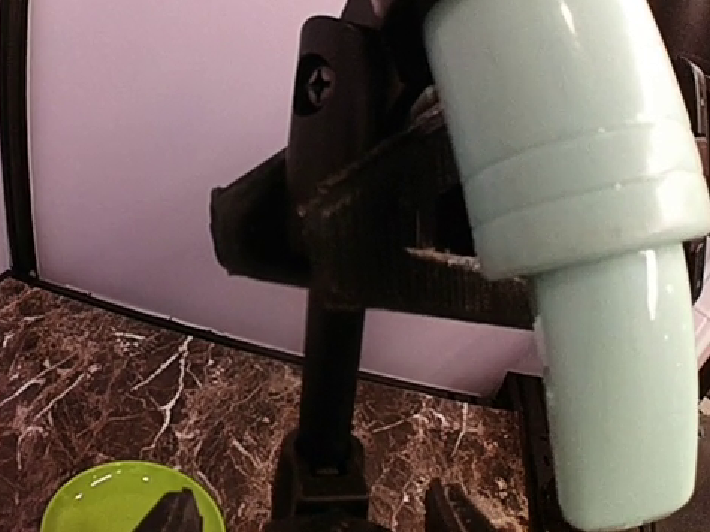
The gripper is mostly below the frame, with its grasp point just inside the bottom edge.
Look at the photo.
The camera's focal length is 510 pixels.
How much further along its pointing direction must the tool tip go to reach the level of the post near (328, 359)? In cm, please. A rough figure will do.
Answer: 2 centimetres
